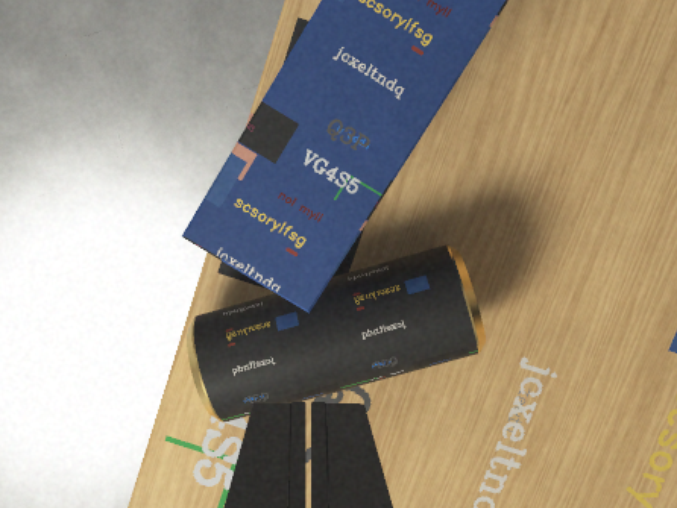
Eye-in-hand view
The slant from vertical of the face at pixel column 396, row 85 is 90 deg.
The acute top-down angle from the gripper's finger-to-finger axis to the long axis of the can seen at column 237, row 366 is 17 deg.
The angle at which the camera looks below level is 78 deg.
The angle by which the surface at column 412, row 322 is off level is 8 deg.
